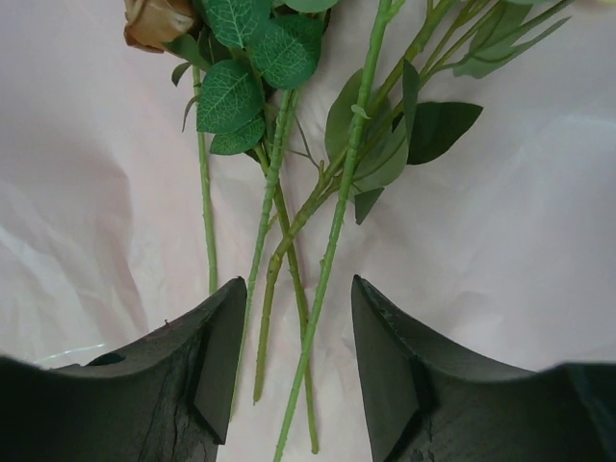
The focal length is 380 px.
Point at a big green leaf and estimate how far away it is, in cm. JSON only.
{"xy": [232, 95], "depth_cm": 18.9}
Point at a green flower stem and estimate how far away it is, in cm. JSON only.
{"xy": [383, 16], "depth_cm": 14.5}
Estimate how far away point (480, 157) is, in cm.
17.8
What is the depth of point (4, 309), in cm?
27.4
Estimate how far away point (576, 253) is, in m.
0.166
